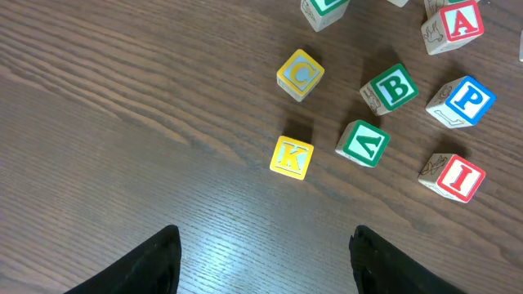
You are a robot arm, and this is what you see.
Name the object, the red-faced cube at (451,175) or the yellow cube at (300,73), that is farther from the gripper's fingertips.
Answer:
The red-faced cube.
Would the green-faced cube at (389,91) come within reach after the fingertips travel 11 in straight toward it? Write 1 for yes and 0 for no.
Answer:
1
